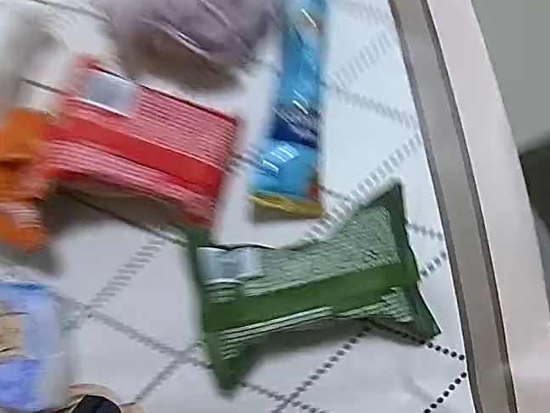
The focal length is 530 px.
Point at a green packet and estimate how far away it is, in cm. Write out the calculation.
Location: (309, 282)
Endpoints: (198, 314), (416, 260)
Apparent span = sqrt((416 - 198)^2 + (314 - 260)^2) = 225 px
Actual span ≈ 9.2 cm
Distance from the camera = focal length * actual span / apparent span = 530 * 9.2 / 225 = 21.7 cm
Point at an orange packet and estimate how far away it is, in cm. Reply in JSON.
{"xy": [2, 183], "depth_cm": 20.8}
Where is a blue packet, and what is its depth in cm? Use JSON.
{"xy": [297, 72], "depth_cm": 22.8}
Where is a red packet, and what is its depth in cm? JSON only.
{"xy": [143, 149], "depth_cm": 21.3}
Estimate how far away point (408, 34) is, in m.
0.23
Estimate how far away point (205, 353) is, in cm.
20.7
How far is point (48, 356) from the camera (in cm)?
20.6
